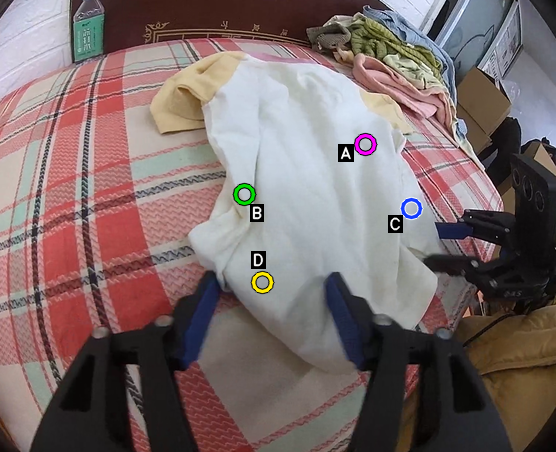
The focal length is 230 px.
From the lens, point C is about 201 mm away.
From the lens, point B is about 143 mm away.
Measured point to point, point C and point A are 88 mm apart.
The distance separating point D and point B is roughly 56 mm.
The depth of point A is 233 mm.
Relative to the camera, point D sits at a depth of 124 mm.
